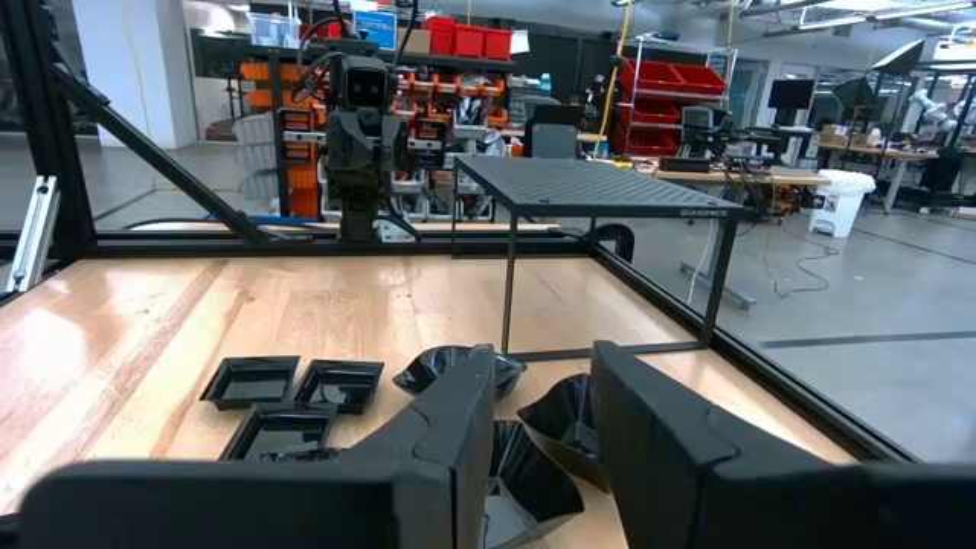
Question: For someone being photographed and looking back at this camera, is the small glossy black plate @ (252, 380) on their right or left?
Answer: Right

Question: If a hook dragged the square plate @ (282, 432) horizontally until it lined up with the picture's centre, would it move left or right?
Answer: Right

